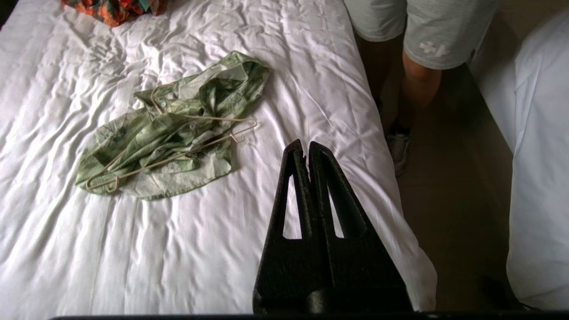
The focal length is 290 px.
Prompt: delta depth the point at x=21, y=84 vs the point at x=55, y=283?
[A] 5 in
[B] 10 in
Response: B

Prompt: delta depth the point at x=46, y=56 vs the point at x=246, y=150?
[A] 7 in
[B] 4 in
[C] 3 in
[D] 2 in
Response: A

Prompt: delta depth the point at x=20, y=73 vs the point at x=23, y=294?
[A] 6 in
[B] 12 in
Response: B

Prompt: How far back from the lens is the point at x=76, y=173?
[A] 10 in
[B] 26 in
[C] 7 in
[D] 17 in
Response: B

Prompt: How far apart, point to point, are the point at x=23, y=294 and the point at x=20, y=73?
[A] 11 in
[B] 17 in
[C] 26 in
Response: C

